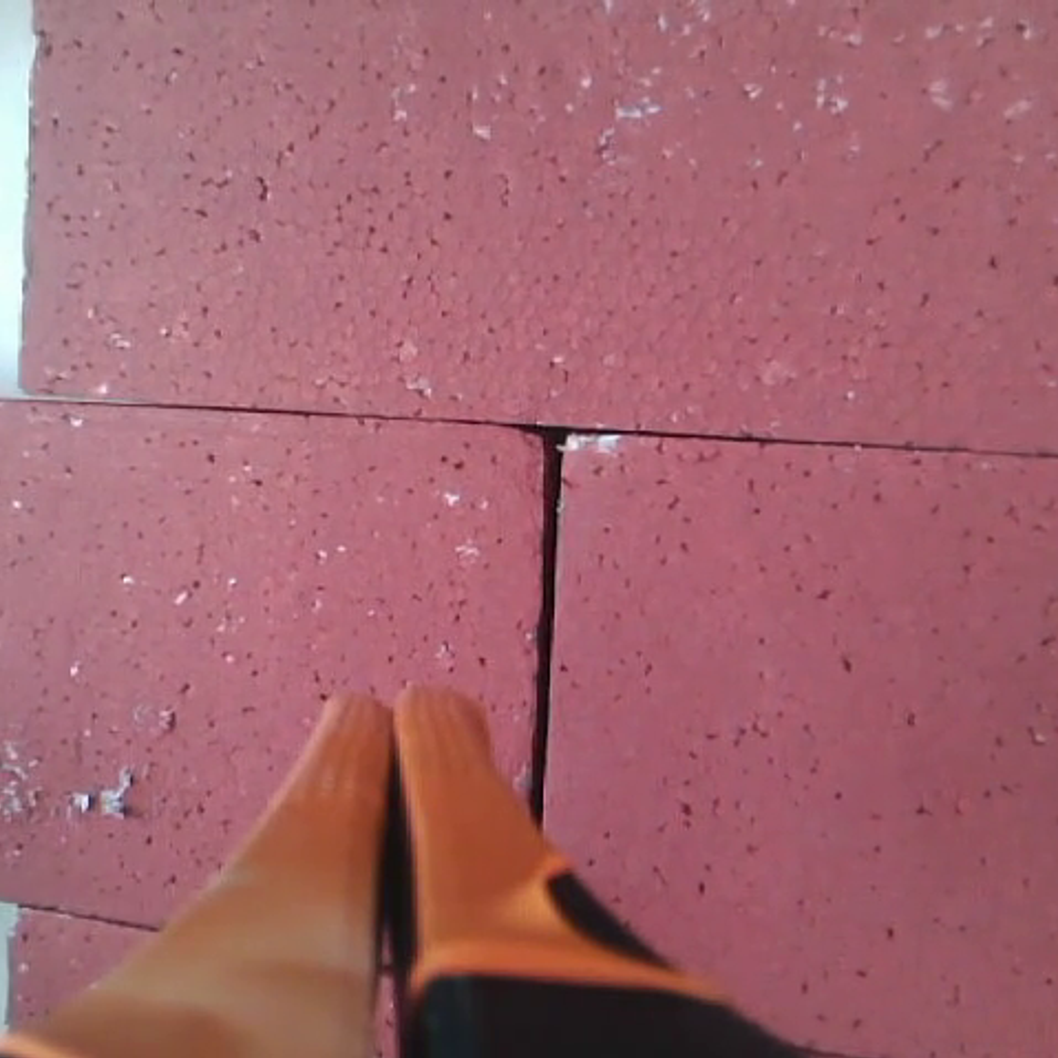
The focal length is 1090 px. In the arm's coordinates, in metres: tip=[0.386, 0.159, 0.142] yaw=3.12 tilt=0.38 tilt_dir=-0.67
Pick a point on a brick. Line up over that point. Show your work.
Brick: pixel (831, 723)
Spot straight below the gripper: (556, 572)
Error right in the picture ≈ 0.055 m
Error up in the picture ≈ -0.026 m
Picture right, in the arm's axes = (cos(yaw), sin(yaw)) = (cos(3.12), sin(3.12)) = (-1.000, 0.022)
Picture up, in the arm's axes = (-sin(yaw), cos(yaw)) = (-0.022, -1.000)
Move = error right × picture right + error up × picture up = 0.055 × (-1.000, 0.022) + (-0.026) × (-0.022, -1.000) = (-0.054, 0.027) m
Goal = tip + move = (0.386, 0.159) + (-0.054, 0.027) = (0.332, 0.186) m
Length of the move = √((-0.054)² + 0.027²) = 0.060 m
Lined up already (within 0.02 m)? 0.060 ≥ 0.02, so no
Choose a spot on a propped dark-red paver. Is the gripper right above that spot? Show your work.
Propped dark-red paver: pixel (25, 646)
Spot straight below the gripper: (556, 572)
Error right in the picture ≈ -0.125 m
Error up in the picture ≈ -0.028 m
Picture right, in the arm's axes = (cos(yaw), sin(yaw)) = (cos(3.12), sin(3.12)) = (-1.000, 0.022)
Picture up, in the arm's axes = (-sin(yaw), cos(yaw)) = (-0.022, -1.000)
Move = error right × picture right + error up × picture up = -0.125 × (-1.000, 0.022) + (-0.028) × (-0.022, -1.000) = (0.126, 0.025) m
Goal = tip + move = (0.386, 0.159) + (0.126, 0.025) = (0.512, 0.184) m
Length of the move = √(0.126² + 0.025²) = 0.128 m
Lined up (within 0.02 m)? 0.128 ≥ 0.02, so no
